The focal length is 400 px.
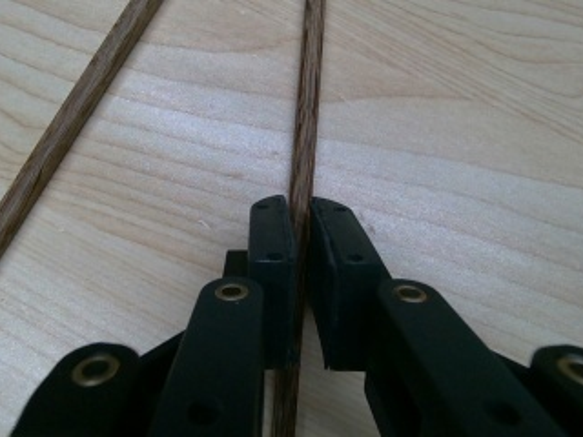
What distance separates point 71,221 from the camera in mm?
110

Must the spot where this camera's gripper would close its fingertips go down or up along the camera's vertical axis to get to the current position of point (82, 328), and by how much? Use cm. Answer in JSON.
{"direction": "down", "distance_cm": 2.3}

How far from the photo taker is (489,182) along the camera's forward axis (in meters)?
0.124

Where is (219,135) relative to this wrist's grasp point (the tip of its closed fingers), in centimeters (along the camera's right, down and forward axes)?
(-2.3, -3.2, 0.8)

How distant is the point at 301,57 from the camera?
5.13 inches

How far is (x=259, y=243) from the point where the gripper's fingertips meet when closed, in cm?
3.4

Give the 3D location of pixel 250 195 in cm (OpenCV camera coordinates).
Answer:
(-1.2, -0.7, 11.7)

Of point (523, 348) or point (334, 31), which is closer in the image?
point (523, 348)

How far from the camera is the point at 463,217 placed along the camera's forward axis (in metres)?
0.121

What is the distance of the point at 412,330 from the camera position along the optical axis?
0.206ft

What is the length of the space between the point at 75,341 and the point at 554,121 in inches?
6.25

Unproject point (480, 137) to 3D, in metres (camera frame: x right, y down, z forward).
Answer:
(0.059, -0.026, 0.128)

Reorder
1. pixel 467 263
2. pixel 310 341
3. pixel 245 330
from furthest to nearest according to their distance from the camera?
pixel 467 263 > pixel 310 341 > pixel 245 330

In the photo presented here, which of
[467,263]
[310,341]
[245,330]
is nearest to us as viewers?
[245,330]

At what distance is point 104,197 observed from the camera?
0.112m

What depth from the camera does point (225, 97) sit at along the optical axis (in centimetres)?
12.4

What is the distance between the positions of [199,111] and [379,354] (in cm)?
8.8

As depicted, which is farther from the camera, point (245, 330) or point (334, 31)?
point (334, 31)

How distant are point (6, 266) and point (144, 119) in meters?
0.058

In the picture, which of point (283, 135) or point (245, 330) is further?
point (283, 135)

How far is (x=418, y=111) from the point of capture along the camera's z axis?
0.422 ft

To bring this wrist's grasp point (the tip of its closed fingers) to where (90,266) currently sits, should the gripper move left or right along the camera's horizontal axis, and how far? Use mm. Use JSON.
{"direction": "left", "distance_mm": 58}

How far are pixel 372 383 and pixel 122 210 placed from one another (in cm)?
8.1

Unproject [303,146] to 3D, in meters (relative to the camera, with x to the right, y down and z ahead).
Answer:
(0.003, -0.022, 0.123)

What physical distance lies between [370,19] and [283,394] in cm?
12.1

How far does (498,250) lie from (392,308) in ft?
0.219

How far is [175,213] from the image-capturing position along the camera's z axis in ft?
0.371
